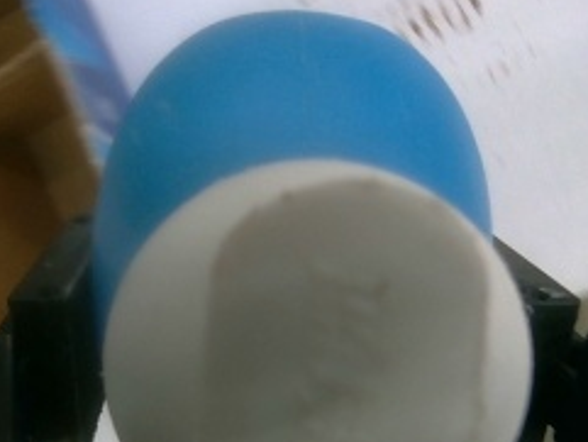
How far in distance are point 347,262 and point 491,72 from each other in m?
0.409

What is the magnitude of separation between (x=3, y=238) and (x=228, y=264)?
0.945 ft

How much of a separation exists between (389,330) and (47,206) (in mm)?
362

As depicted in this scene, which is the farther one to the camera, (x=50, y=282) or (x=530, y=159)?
(x=530, y=159)

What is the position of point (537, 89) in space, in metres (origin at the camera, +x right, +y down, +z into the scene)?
(0.181, -0.099, 0.430)

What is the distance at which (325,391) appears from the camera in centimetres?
6.2

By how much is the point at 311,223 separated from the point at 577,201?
0.433 m

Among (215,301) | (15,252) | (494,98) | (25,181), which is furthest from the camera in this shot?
(494,98)

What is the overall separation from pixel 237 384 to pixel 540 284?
5.3 centimetres

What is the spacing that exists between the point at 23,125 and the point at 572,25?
40.8 centimetres

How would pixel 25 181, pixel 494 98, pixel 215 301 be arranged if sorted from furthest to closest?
pixel 494 98 > pixel 25 181 > pixel 215 301

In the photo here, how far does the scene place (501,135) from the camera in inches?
16.95

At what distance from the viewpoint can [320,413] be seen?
62mm

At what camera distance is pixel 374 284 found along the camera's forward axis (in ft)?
0.204

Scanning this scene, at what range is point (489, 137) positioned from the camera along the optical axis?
43.0cm

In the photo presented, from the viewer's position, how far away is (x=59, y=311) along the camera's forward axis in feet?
0.239

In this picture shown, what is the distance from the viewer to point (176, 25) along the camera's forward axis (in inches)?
16.14

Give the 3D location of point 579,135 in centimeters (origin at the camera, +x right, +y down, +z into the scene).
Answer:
(21.2, -6.4, 43.4)

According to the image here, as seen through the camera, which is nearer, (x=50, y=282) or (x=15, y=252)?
(x=50, y=282)

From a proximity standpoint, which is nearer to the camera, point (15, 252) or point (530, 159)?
point (15, 252)

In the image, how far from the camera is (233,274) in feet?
0.198

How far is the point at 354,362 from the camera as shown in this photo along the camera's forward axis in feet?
0.205

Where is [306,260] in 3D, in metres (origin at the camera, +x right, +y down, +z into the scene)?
(0.001, 0.004, 0.061)
